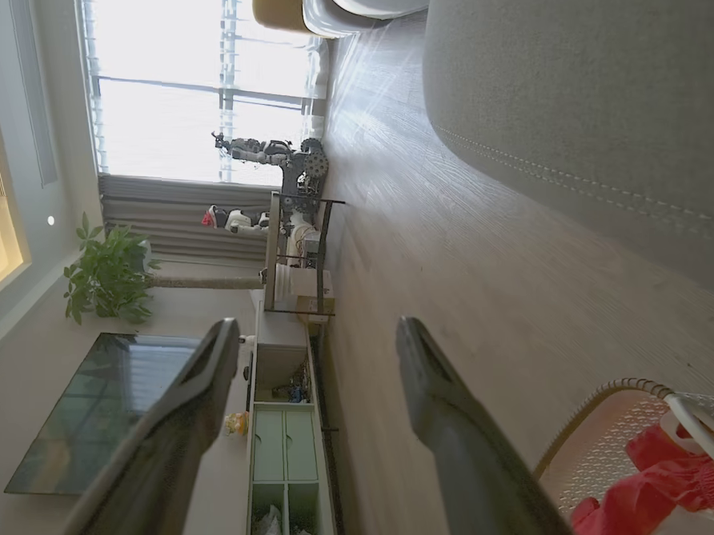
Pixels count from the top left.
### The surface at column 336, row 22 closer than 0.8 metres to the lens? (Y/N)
N

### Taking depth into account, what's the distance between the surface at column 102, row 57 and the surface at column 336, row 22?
3.02 metres

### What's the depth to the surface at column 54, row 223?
3.63 metres

